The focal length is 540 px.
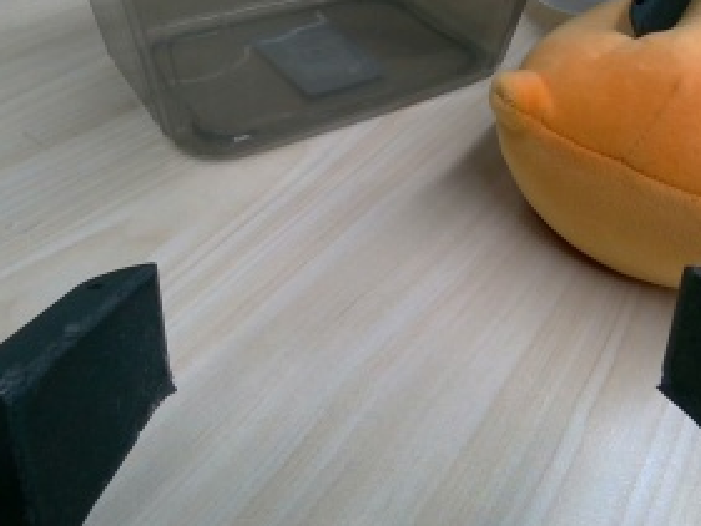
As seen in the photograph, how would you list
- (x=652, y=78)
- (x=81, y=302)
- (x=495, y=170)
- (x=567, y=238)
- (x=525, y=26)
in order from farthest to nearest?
(x=525, y=26) → (x=495, y=170) → (x=567, y=238) → (x=652, y=78) → (x=81, y=302)

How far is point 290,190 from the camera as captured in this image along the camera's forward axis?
9.18 inches

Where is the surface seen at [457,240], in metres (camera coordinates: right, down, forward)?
(0.044, -0.009, 0.218)

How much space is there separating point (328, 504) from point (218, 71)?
0.532 ft

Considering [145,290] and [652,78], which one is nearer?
[145,290]

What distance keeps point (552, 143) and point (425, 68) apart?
0.107 meters

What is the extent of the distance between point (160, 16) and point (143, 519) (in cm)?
16.2

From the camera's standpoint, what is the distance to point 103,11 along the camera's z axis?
0.791 ft

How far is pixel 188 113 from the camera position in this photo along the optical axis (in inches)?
8.80

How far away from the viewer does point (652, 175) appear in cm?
16.2

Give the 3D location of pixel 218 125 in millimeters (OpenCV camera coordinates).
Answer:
(-56, -59, 231)

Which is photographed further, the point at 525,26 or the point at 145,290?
the point at 525,26

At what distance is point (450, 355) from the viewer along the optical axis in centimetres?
18.3

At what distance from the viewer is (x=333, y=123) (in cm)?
25.9

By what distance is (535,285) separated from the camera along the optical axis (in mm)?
205

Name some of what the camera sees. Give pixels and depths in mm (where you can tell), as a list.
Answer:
- clear brown plastic container (313, 26)
- orange plush toy (684, 138): 155 mm

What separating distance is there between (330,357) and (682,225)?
120 millimetres

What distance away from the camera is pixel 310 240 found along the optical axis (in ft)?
0.703
